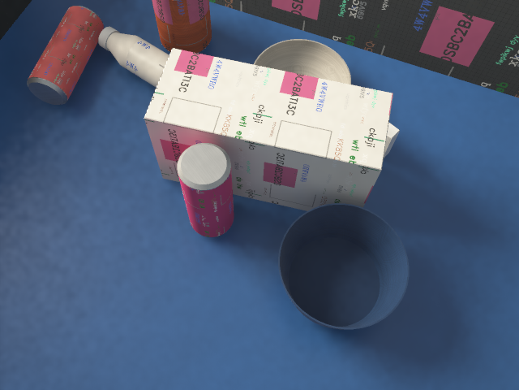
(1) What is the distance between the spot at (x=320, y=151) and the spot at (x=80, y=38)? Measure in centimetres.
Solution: 38 cm
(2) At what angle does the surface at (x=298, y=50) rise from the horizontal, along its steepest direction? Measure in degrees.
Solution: 64 deg
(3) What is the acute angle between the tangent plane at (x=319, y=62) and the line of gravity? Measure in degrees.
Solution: 40 deg
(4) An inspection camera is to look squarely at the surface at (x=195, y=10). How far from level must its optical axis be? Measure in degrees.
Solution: 0 deg
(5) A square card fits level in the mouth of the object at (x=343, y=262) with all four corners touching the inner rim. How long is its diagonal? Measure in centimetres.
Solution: 13 cm
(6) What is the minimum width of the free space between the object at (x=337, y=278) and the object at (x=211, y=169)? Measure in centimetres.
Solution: 7 cm
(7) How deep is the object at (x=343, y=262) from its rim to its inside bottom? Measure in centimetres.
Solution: 6 cm
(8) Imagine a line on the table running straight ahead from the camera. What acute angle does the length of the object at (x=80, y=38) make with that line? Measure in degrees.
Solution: 12 deg
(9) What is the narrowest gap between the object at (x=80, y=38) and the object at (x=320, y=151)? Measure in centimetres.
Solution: 15 cm
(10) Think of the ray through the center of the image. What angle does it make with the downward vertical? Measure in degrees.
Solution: 26 deg
